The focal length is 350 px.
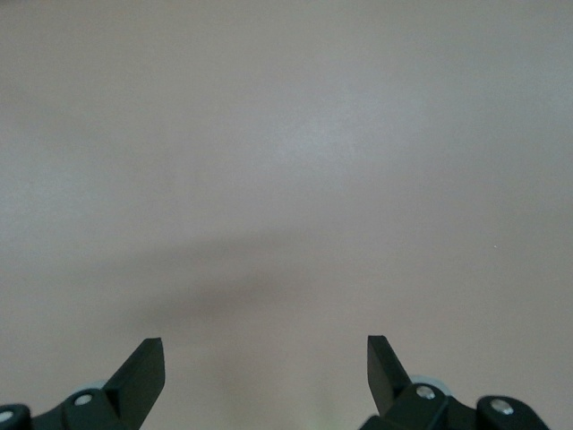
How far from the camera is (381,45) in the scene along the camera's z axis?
60.2 centimetres

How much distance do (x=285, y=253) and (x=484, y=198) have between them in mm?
383

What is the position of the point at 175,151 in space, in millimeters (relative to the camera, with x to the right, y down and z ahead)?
(-204, -116, 619)

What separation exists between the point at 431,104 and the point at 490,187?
189 mm

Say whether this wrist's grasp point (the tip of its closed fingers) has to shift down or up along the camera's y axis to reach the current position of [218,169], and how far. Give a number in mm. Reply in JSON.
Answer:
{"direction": "up", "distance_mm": 144}

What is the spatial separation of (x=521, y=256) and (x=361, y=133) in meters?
0.384

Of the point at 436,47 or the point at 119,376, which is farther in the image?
the point at 436,47

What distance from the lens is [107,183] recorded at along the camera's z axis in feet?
2.048

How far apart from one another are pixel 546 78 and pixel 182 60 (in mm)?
646

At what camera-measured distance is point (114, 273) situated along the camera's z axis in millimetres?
643

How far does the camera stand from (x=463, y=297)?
2.157 ft

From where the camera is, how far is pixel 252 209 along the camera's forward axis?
63.3 cm

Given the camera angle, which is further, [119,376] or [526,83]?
[526,83]

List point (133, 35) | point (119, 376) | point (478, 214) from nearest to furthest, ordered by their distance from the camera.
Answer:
1. point (119, 376)
2. point (133, 35)
3. point (478, 214)

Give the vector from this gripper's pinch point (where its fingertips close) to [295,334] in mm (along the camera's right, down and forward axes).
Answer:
(23, 166, 499)

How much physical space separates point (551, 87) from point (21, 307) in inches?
41.58

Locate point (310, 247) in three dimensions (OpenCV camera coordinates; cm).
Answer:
(4.0, 5.8, 64.3)

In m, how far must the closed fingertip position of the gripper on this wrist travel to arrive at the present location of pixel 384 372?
0.062

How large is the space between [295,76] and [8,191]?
55.7 centimetres

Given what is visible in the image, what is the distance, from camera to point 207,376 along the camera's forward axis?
670 millimetres

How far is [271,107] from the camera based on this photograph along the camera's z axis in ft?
2.010

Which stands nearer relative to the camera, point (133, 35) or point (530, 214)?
point (133, 35)

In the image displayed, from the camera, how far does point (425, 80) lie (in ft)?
2.001

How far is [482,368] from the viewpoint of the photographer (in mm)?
675

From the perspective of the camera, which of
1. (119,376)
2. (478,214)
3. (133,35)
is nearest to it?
(119,376)

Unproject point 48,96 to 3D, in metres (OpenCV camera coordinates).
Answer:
(-0.423, -0.212, 0.605)

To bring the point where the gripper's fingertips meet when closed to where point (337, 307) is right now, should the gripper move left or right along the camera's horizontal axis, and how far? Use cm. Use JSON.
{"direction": "right", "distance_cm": 10.2}
